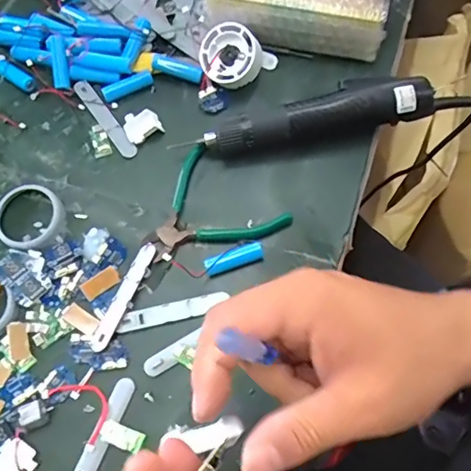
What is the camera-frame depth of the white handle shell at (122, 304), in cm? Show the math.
Opposite edges: (152, 244), (93, 351)
Actual span parallel to the image plane ≈ 10.0 cm
Span in the image = √((152 − 93)² + (351 − 244)²) = 122 px
Focal length ≈ 500 px
Depth = focal length × actual span ÷ span in the image = 500 × 10.0 ÷ 122 = 41.0 cm
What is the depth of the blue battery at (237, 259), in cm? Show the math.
Opposite edges: (205, 268), (263, 248)
Actual span parallel to the image plane ≈ 5.1 cm
Span in the image = √((263 − 205)² + (268 − 248)²) = 61 px
Depth = focal length × actual span ÷ span in the image = 500 × 5.1 ÷ 61 = 41.8 cm
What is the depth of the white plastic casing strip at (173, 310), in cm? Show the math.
Opposite edges: (120, 321), (229, 297)
Actual span parallel to the image plane ≈ 9.0 cm
Span in the image = √((229 − 120)² + (321 − 297)²) = 112 px
Depth = focal length × actual span ÷ span in the image = 500 × 9.0 ÷ 112 = 40.2 cm
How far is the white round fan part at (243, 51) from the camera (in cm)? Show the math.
Opposite edges: (207, 32), (255, 79)
Actual span parallel to the image plane ≈ 6.4 cm
Span in the image = √((255 − 207)² + (79 − 32)²) = 67 px
Depth = focal length × actual span ÷ span in the image = 500 × 6.4 ÷ 67 = 47.8 cm
